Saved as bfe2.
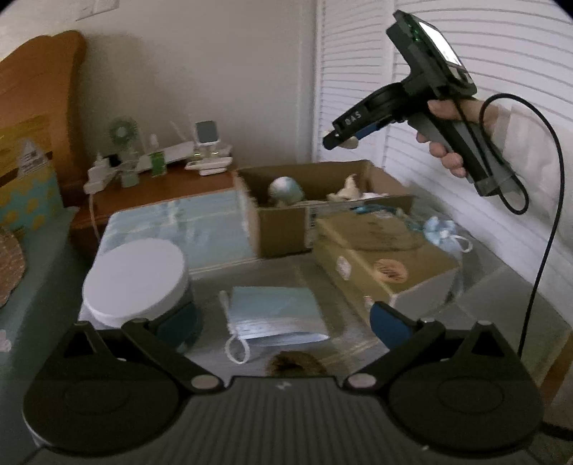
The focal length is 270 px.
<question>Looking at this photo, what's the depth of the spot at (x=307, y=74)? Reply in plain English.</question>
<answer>The spot at (x=307, y=74) is at a depth of 861 millimeters.</answer>
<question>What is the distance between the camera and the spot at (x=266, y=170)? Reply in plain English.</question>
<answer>The camera's distance to the spot at (x=266, y=170) comes out to 391 millimeters.</answer>
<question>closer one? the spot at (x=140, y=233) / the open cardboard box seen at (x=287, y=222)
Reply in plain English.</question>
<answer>Weighing the spot at (x=140, y=233) against the open cardboard box seen at (x=287, y=222) for camera distance, the nearer is the open cardboard box seen at (x=287, y=222).</answer>
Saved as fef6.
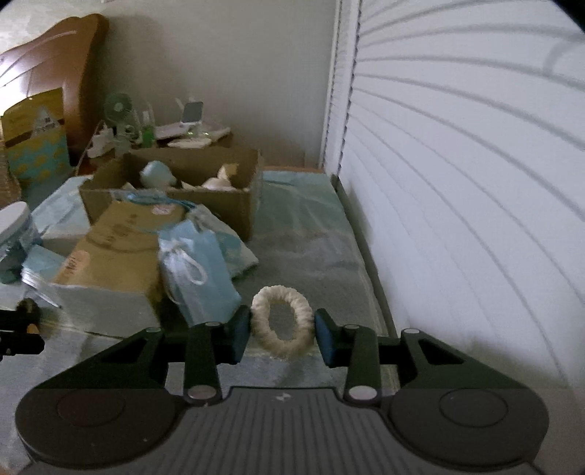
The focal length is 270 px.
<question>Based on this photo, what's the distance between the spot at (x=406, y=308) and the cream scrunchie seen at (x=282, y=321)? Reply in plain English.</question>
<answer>The 3D distance between the spot at (x=406, y=308) and the cream scrunchie seen at (x=282, y=321) comes to 106 millimeters.</answer>
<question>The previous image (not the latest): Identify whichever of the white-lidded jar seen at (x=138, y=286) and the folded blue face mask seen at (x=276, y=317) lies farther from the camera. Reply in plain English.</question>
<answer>As for the white-lidded jar seen at (x=138, y=286) and the folded blue face mask seen at (x=276, y=317), the farther away is the folded blue face mask.</answer>
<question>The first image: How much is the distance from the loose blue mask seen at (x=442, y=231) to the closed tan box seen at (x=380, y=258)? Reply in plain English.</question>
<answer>Between the loose blue mask seen at (x=442, y=231) and the closed tan box seen at (x=380, y=258), the distance is 88 millimeters.</answer>
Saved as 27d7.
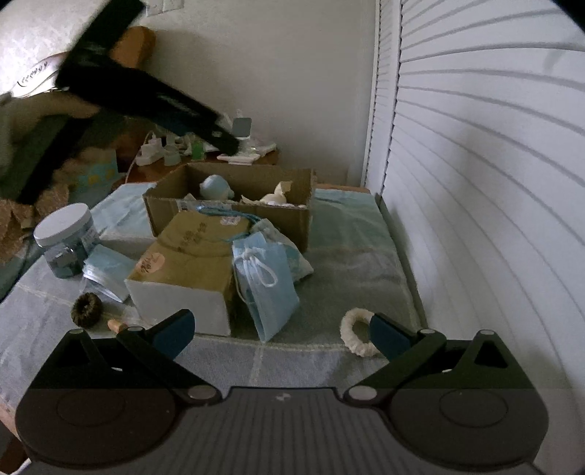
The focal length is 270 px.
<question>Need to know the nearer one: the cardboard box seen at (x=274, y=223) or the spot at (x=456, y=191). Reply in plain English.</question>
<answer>Between the cardboard box seen at (x=274, y=223) and the spot at (x=456, y=191), the one more in the foreground is the spot at (x=456, y=191).</answer>
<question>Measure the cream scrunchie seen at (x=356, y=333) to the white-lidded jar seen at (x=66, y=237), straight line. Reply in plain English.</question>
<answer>The actual distance between the cream scrunchie seen at (x=356, y=333) and the white-lidded jar seen at (x=66, y=237) is close to 364 millimeters.</answer>
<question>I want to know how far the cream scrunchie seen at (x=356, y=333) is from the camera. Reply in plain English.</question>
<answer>The depth of the cream scrunchie seen at (x=356, y=333) is 233 millimeters.</answer>
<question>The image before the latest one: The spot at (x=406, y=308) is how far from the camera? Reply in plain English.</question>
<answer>From the lens, the spot at (x=406, y=308) is about 211 millimeters away.</answer>
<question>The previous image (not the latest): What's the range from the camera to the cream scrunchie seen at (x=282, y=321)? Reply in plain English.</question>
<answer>The depth of the cream scrunchie seen at (x=282, y=321) is 217 millimeters.</answer>
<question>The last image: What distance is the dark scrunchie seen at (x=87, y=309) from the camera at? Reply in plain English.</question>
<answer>The dark scrunchie seen at (x=87, y=309) appears at a camera distance of 240 millimeters.</answer>
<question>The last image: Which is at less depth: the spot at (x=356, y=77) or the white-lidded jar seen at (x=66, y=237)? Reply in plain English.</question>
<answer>Out of the spot at (x=356, y=77) and the white-lidded jar seen at (x=66, y=237), closest to the camera is the white-lidded jar seen at (x=66, y=237).</answer>
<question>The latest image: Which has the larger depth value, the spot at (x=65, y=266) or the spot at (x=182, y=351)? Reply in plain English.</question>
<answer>Seen from the camera, of the spot at (x=65, y=266) and the spot at (x=182, y=351) the further one is the spot at (x=65, y=266).</answer>
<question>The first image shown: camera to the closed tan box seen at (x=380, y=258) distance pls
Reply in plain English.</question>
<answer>The depth of the closed tan box seen at (x=380, y=258) is 223 millimeters.</answer>
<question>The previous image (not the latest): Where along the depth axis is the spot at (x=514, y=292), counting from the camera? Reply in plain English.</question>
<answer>The spot at (x=514, y=292) sits 94 millimeters from the camera.</answer>
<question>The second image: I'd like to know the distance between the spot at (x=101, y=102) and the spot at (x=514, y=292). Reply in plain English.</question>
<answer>The Euclidean distance from the spot at (x=101, y=102) to the spot at (x=514, y=292) measures 1221 millimeters.</answer>
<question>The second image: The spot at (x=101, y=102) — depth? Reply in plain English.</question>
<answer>Looking through the camera, the spot at (x=101, y=102) is about 768 millimeters away.</answer>
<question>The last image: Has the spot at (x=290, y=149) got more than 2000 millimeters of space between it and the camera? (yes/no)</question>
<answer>no</answer>
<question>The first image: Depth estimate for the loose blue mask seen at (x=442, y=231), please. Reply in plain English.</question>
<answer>The depth of the loose blue mask seen at (x=442, y=231) is 243 millimeters.</answer>
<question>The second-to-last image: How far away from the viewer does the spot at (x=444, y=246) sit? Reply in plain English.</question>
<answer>The distance between the lens and the spot at (x=444, y=246) is 163 millimeters.</answer>
